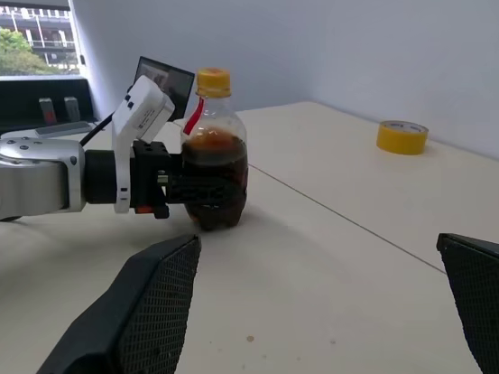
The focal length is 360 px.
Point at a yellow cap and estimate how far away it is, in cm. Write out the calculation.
Position in the image: (212, 79)
Edges: (198, 82), (229, 82)
Apparent size = 229 - 198 = 31 px
Real size: about 2.9 cm
Depth = focal length * real size / apparent size = 360 * 2.9 / 31 = 33.7 cm
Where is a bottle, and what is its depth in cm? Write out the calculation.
Position in the image: (214, 152)
Edges: (210, 68), (218, 226)
Apparent size = sqrt((218 - 210)^2 + (226 - 68)^2) = 158 px
Real size: about 15.1 cm
Depth = focal length * real size / apparent size = 360 * 15.1 / 158 = 34.4 cm
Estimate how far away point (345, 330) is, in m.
0.263
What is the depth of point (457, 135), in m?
0.657
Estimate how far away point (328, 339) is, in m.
0.255
